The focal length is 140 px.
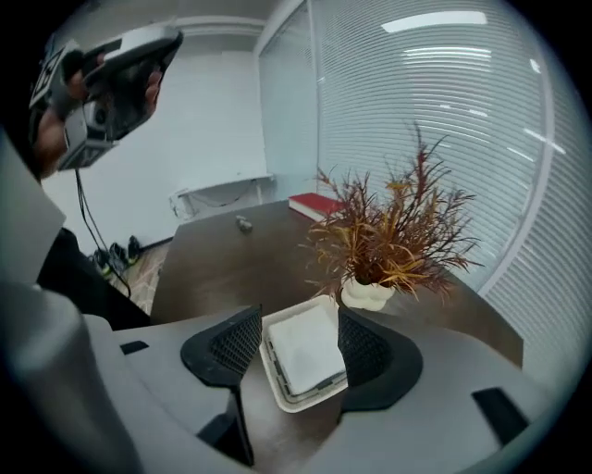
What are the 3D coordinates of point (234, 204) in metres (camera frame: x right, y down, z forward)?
(-0.863, -0.452, 1.795)

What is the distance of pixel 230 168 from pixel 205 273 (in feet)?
5.490

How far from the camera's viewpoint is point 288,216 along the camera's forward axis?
0.656 m

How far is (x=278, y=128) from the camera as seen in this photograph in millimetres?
1145

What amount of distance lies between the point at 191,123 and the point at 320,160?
1.652 meters

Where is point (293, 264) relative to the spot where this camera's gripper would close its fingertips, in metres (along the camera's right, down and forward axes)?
(-0.003, 0.022, 0.276)

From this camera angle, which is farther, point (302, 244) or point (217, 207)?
point (217, 207)

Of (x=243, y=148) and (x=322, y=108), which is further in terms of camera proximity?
(x=243, y=148)

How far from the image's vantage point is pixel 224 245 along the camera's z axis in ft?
1.501

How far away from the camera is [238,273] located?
1.149 ft

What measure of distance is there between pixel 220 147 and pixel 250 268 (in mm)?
1761

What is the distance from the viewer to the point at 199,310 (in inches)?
9.87

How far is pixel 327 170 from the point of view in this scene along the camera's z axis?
0.843 meters

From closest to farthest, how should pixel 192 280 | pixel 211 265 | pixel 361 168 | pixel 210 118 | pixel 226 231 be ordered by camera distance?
pixel 192 280 → pixel 211 265 → pixel 226 231 → pixel 361 168 → pixel 210 118

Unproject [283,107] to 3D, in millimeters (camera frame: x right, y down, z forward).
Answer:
(-122, -1134, 963)

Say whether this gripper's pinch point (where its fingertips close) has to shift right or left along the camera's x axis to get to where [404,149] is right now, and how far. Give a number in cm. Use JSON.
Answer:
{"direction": "right", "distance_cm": 43.0}

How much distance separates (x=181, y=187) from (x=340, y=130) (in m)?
1.900

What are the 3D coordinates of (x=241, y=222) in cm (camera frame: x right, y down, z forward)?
(-22.8, -5.9, 55.0)

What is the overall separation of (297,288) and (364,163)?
2.135ft

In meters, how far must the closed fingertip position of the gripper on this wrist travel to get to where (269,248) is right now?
0.348

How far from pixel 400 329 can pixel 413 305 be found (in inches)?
3.19

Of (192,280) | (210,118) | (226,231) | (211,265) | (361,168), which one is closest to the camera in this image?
(192,280)

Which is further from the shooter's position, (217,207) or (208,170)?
(217,207)

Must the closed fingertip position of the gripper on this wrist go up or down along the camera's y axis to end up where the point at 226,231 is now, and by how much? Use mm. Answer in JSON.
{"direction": "up", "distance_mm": 74}

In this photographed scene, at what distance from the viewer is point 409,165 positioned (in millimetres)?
426

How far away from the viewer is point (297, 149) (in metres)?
1.038

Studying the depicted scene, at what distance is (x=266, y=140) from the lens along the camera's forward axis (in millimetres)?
1453
